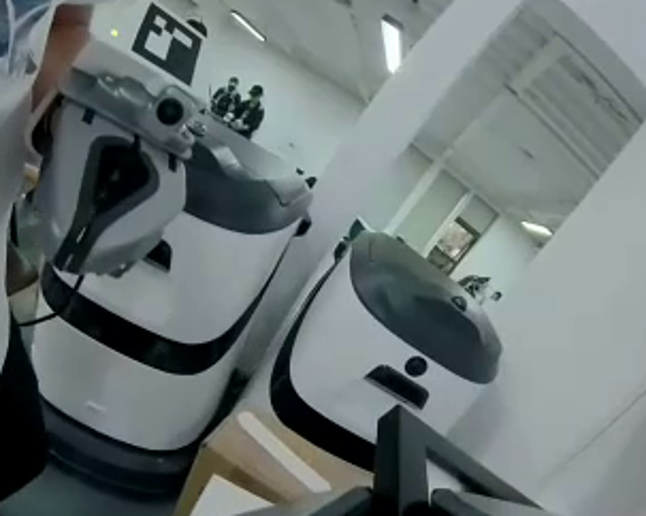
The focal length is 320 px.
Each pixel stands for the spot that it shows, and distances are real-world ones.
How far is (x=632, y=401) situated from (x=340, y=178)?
129.6 centimetres

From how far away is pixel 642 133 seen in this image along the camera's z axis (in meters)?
1.003

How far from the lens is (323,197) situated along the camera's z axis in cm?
142.9

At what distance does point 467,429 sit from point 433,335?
530 mm

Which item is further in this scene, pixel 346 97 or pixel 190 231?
pixel 346 97

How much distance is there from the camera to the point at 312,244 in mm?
1462

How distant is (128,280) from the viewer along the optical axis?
67.9 cm

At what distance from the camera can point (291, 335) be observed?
0.877 metres

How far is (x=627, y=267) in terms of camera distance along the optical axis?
26.93 inches

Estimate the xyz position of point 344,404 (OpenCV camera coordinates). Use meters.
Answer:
(0.041, 0.348, 0.725)

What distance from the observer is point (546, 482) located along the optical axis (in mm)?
267

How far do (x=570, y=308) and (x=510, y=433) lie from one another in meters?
0.459

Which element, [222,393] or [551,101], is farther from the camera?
[551,101]

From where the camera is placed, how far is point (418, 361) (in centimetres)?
67.3

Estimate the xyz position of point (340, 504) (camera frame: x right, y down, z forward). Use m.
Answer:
(0.002, 0.074, 0.080)

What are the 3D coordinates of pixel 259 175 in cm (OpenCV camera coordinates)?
(-14.1, -18.1, 74.2)

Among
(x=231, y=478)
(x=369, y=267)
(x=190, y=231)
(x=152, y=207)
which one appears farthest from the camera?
(x=369, y=267)

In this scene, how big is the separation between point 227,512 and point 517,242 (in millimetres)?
6103

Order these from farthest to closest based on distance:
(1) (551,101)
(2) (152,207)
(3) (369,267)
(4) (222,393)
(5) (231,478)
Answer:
(1) (551,101) > (4) (222,393) > (3) (369,267) > (5) (231,478) > (2) (152,207)

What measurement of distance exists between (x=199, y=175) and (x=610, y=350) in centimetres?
100.9

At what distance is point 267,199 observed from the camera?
28.57 inches

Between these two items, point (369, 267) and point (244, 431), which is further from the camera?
point (369, 267)

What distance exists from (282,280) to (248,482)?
3.473ft
